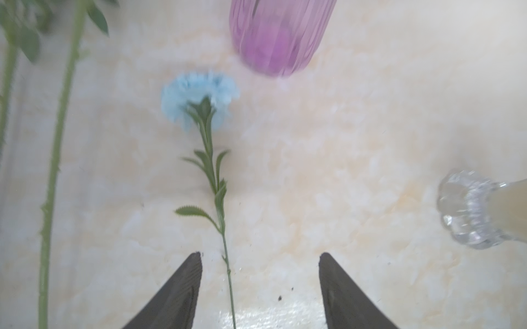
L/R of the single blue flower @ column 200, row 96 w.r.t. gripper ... left
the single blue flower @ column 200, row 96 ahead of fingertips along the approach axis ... 10.2 cm
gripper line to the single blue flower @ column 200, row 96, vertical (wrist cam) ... 6.2 cm up
